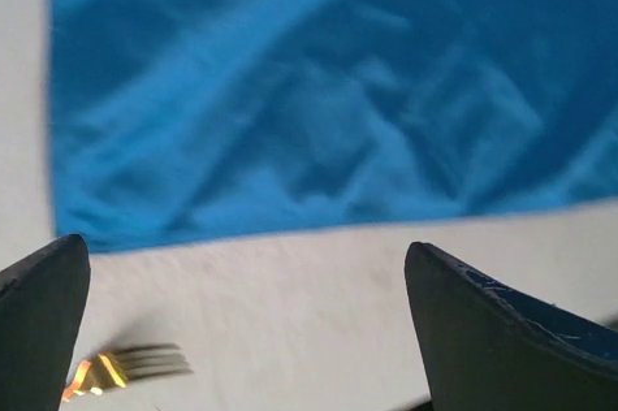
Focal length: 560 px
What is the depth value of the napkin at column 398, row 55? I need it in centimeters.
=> 29 centimeters
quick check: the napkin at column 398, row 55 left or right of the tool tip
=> Right
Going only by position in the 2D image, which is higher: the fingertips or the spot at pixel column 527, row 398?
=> The fingertips
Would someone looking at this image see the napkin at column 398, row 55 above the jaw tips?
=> Yes
